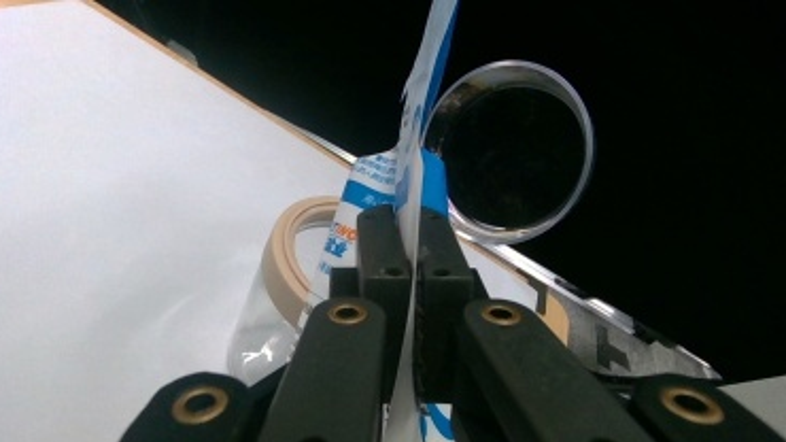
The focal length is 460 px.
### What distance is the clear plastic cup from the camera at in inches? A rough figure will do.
8 in.

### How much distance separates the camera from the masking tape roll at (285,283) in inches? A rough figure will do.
7 in.

